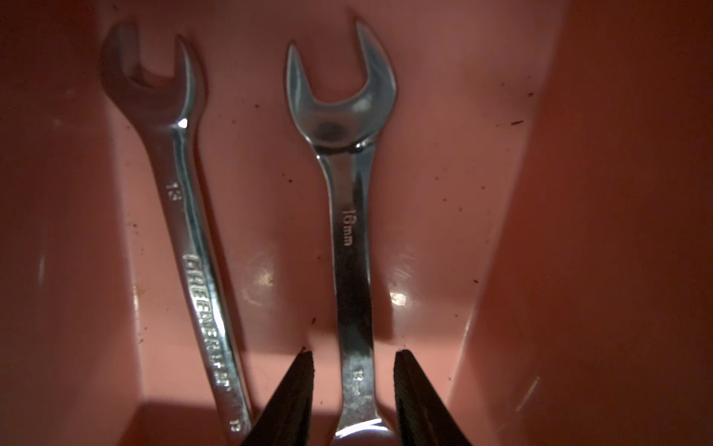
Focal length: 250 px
Query: how much to nudge the hand left or right for the larger silver open-end wrench near [164, 110]
Result: Looks like 5.5 centimetres left.
Query: How far past the fingertips, in the pointing direction, is the larger silver open-end wrench near [164, 110]?
Result: Looks like 1.5 centimetres.
Query: Work out whether, in its camera frame, the gripper shifts up or down to point straight at the larger silver open-end wrench near [164, 110].
Result: Looks like up.
